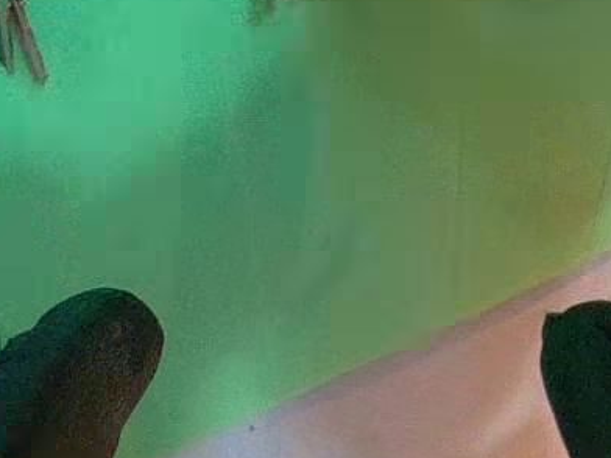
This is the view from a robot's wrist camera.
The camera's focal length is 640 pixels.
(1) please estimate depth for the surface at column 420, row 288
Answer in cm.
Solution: The depth is 38.2 cm.
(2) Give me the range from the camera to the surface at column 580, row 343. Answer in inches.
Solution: I'd say 3.5 in.
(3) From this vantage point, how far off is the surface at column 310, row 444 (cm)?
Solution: Looks like 41.6 cm.
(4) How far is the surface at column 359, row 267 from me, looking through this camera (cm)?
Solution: It's roughly 34.5 cm from the lens.
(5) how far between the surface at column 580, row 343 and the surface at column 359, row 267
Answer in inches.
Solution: Somewhere around 10.1 in.
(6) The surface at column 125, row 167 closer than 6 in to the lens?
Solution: no
